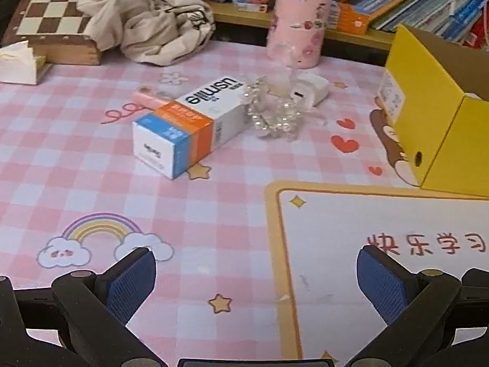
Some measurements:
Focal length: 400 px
After a top-bottom mirror of this image, would the yellow cardboard box near (480,125) sit in the right or left half?

right

Would nudging the camera leftward bring the yellow cardboard box near (480,125) closer to the middle of the view?

no

